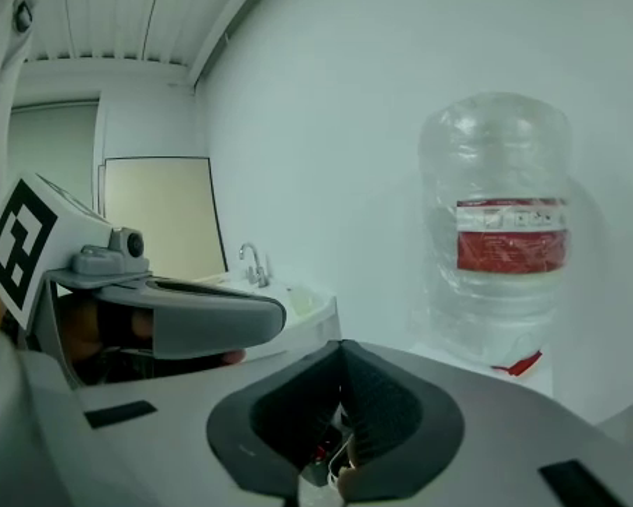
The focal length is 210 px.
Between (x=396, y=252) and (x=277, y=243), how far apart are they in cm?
63.0

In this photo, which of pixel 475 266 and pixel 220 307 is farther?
pixel 475 266

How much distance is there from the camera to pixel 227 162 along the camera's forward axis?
4.462 ft

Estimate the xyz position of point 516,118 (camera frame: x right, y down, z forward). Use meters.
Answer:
(0.249, -0.168, 0.165)

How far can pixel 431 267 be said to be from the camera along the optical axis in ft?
1.054

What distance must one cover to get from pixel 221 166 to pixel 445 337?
1.660 m

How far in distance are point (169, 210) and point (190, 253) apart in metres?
0.371

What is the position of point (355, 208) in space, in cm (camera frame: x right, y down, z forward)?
(12.5, -14.4, 66.1)

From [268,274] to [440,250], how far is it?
1.000 m

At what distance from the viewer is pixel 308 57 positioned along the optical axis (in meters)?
0.666

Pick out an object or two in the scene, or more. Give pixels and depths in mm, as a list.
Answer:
- bottle (498, 228): 207 mm

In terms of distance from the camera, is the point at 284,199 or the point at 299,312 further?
the point at 284,199

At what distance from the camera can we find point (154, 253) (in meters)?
1.384

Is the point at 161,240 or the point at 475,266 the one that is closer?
the point at 475,266

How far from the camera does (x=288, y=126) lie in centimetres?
82.6

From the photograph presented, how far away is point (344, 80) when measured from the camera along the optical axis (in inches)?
22.75

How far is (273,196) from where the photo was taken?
100.1cm

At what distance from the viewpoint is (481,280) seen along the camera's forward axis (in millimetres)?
237
